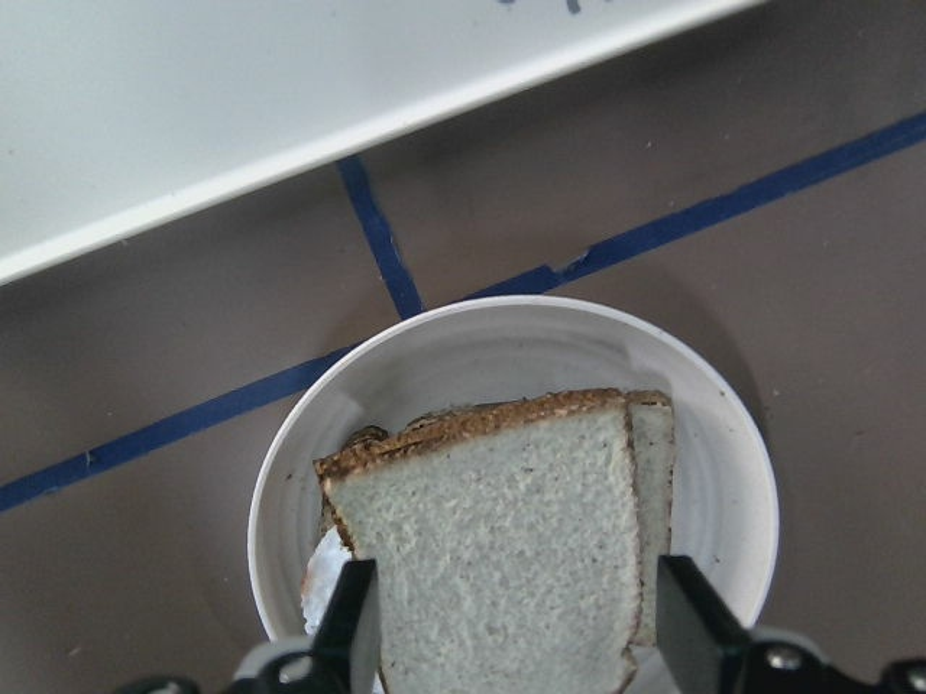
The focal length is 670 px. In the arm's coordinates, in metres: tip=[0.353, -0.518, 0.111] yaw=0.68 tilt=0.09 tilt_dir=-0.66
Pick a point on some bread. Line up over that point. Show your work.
Bread: pixel (497, 519)
Going straight down, the gripper lands at: (497, 483)
Offset right in the picture ~ -0.001 m
Offset up in the picture ~ -0.014 m
Picture right, in the arm's axes = (cos(yaw), sin(yaw)) = (cos(0.68), sin(0.68)) = (0.778, 0.629)
Picture up, in the arm's axes = (-sin(yaw), cos(yaw)) = (-0.629, 0.778)
Move = offset right * picture right + offset up * picture up = -0.001 * (0.778, 0.629) + (-0.014) * (-0.629, 0.778) = (0.008, -0.012) m
Target = tip + move = (0.353, -0.518) + (0.008, -0.012) = (0.361, -0.530) m
Length of the move = sqrt(0.008**2 + (-0.012)**2) = 0.014 m
Already lined up (within 0.02 m)? 0.014 < 0.02, so yes
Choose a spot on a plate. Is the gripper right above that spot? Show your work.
Plate: pixel (483, 350)
Going straight down, the gripper lands at: (497, 483)
Offset right in the picture ~ -0.003 m
Offset up in the picture ~ 0.041 m
Picture right, in the arm's axes = (cos(yaw), sin(yaw)) = (cos(0.68), sin(0.68)) = (0.778, 0.629)
Picture up, in the arm's axes = (-sin(yaw), cos(yaw)) = (-0.629, 0.778)
Move = offset right * picture right + offset up * picture up = -0.003 * (0.778, 0.629) + 0.041 * (-0.629, 0.778) = (-0.028, 0.030) m
Target = tip + move = (0.353, -0.518) + (-0.028, 0.030) = (0.325, -0.488) m
Length of the move = sqrt((-0.028)**2 + 0.030**2) = 0.041 m
Lined up (within 0.02 m)? 0.041 >= 0.02, so no
